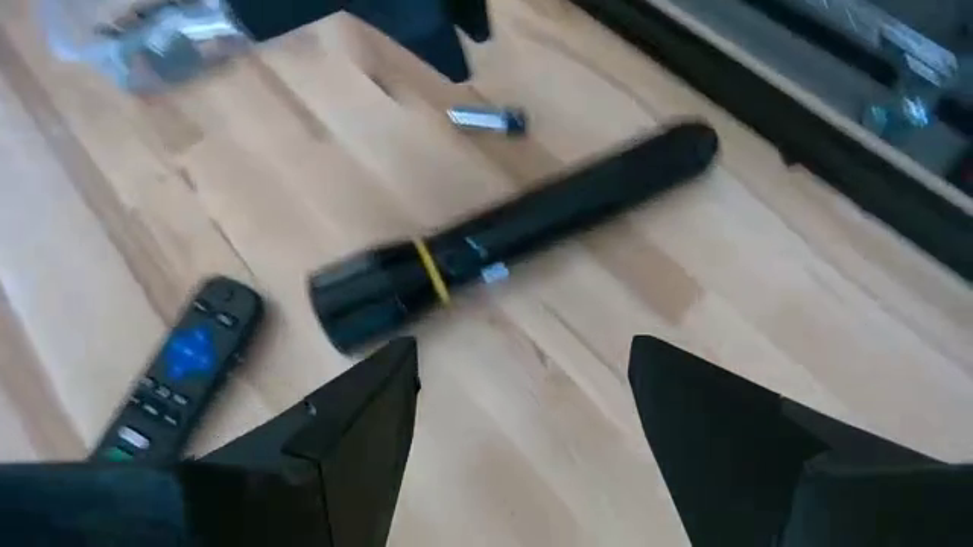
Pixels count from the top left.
[INFO] closer object to fingertips the black flashlight at (376, 289) vs the black remote at (210, 335): the black flashlight
[INFO] Wrist-cam up/down from the tool axis toward the small battery at (502, 120): up
[INFO] the small battery at (502, 120) approach depth from the fingertips: 9.0 inches
